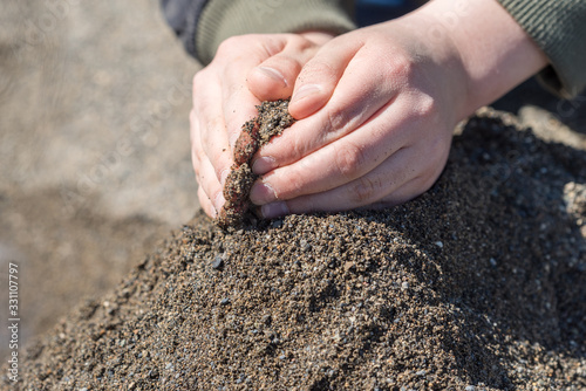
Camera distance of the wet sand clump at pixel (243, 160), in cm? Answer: 33.5 centimetres
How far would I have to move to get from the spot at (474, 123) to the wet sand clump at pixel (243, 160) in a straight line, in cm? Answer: 15.6 centimetres
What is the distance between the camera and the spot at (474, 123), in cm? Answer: 42.8 centimetres
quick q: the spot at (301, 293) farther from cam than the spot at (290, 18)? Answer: nope
